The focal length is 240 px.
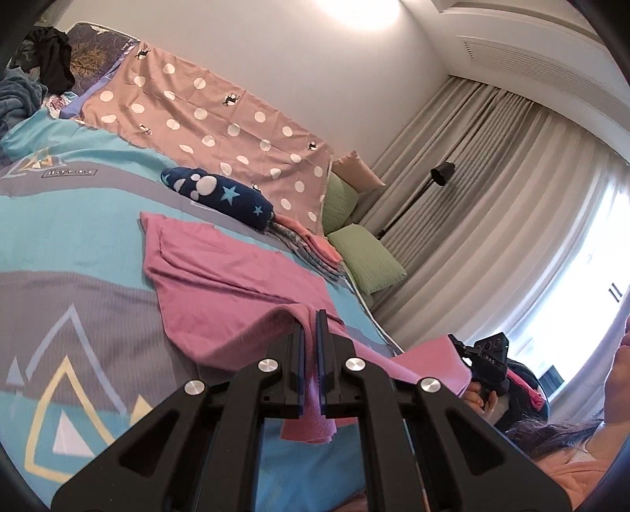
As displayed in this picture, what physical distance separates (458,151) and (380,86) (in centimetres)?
74.0

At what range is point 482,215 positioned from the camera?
120.7cm

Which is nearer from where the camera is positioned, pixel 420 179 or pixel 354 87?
pixel 354 87

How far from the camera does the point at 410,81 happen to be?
146.6cm

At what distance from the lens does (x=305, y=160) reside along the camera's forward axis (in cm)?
137.4

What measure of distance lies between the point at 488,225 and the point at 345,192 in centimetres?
99.4

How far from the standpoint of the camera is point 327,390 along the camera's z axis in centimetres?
7.1

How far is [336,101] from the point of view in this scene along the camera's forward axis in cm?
139.1

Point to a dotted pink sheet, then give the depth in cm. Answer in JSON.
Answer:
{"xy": [221, 130], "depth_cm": 102.0}

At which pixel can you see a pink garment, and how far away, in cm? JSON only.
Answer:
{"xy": [221, 284], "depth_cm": 36.4}

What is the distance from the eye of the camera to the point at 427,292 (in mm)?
1361

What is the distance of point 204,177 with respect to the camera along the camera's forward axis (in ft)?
2.036

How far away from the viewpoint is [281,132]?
1261 mm

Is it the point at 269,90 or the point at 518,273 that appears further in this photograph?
the point at 269,90

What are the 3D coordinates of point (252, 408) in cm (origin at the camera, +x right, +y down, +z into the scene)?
(-1.7, 4.3, 5.7)

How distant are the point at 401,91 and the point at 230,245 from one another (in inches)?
73.34

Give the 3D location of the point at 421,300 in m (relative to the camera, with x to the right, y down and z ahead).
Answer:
(0.676, 0.273, 1.375)

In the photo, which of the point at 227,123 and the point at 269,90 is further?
the point at 269,90

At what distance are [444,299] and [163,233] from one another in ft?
4.681
